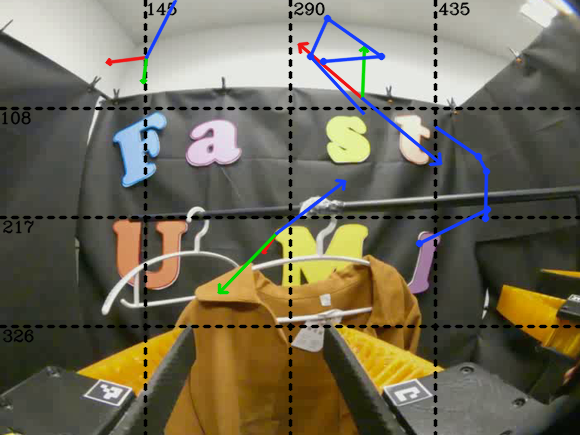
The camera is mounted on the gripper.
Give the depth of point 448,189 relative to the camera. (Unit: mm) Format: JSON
{"answer_mm": 875}

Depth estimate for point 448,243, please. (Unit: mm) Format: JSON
{"answer_mm": 864}

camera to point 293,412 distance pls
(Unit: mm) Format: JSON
{"answer_mm": 310}

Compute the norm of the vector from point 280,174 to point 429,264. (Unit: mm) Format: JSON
{"answer_mm": 661}

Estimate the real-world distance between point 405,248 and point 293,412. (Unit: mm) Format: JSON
{"answer_mm": 724}

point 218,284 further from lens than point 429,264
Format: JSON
{"answer": false}

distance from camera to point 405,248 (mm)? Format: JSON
{"answer_mm": 876}

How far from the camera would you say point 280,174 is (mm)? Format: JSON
{"answer_mm": 958}

